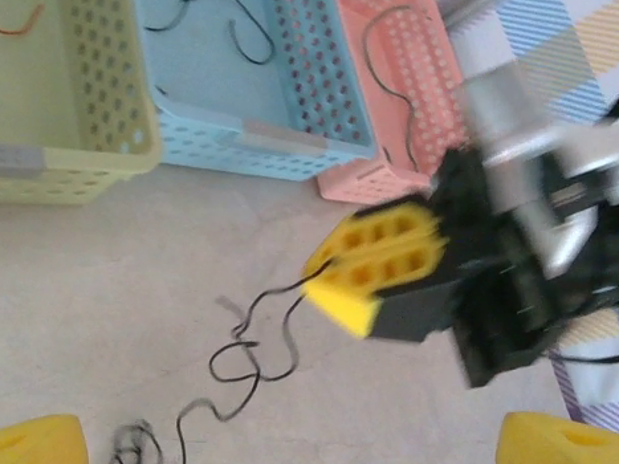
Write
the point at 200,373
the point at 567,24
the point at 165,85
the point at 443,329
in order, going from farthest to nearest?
1. the point at 567,24
2. the point at 165,85
3. the point at 200,373
4. the point at 443,329

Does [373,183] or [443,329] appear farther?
[373,183]

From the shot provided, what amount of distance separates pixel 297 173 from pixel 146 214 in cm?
14.6

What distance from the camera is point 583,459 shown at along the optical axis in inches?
2.84

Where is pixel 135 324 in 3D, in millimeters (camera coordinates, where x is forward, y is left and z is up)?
(324, 110, -58)

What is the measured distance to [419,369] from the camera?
1.667 feet

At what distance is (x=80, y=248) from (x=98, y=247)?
0.012 meters

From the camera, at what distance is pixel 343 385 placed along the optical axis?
0.430 m

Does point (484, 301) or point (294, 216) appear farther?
point (294, 216)

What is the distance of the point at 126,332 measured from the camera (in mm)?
318

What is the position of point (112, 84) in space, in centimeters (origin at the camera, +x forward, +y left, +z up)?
(31.0, 11.9, 8.9)

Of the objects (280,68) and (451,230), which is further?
(280,68)

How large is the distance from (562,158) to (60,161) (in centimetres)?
20.9

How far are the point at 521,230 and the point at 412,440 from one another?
0.303 m

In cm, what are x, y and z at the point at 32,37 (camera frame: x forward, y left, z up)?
(33.8, 18.4, 12.9)

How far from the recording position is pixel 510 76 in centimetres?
19.4

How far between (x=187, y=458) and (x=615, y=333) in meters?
0.647

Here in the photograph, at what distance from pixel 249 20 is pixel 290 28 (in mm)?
42

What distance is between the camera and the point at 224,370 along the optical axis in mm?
357

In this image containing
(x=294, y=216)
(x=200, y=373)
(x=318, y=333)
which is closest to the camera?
(x=200, y=373)

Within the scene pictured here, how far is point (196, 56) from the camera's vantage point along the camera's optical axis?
44.1cm

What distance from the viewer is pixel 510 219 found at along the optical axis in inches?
9.06

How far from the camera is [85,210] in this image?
1.073 feet
